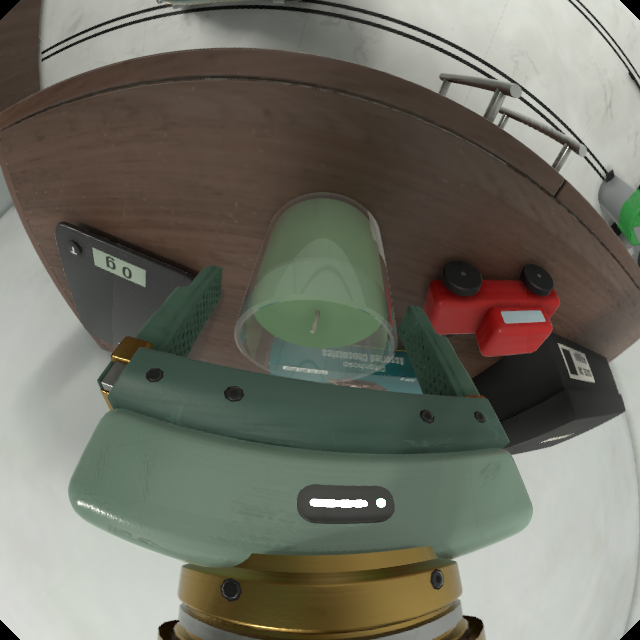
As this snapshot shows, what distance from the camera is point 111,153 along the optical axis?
11.7 centimetres

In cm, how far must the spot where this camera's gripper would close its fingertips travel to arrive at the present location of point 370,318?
3.3

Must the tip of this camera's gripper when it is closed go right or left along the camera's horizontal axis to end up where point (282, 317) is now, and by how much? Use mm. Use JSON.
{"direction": "left", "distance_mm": 19}

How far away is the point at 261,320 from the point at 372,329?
65mm

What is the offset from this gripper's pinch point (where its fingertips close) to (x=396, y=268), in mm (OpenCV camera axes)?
(62, -29, 46)

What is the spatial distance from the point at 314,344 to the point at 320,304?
3.9 centimetres

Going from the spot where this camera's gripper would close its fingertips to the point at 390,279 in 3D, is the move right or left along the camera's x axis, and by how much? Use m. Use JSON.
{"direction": "right", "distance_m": 0.060}

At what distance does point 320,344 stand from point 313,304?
1.51 inches

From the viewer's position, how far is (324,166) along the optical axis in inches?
5.41

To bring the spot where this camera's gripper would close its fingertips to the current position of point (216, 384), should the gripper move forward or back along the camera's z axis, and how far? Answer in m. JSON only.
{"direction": "back", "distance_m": 0.094}

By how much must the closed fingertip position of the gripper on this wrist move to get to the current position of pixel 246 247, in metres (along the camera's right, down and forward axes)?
(-0.053, -0.043, 0.038)

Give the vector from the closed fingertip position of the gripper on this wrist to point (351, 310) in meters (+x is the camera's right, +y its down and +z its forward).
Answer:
(0.019, 0.006, -0.011)

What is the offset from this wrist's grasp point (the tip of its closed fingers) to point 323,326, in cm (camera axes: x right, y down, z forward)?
(0.4, 1.5, 0.2)

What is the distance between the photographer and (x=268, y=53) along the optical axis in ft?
0.274

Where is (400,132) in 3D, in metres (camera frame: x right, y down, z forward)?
(0.044, -0.103, 0.116)

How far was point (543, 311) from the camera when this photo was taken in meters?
0.157

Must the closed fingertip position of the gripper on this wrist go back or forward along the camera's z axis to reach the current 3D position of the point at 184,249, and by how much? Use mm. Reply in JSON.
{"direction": "forward", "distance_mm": 39}

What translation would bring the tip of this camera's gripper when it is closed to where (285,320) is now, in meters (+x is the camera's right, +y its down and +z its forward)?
(-0.017, 0.012, -0.001)

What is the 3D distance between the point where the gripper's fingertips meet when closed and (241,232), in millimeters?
80

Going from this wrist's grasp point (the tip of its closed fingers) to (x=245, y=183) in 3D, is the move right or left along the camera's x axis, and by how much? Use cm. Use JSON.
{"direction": "left", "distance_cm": 4.5}
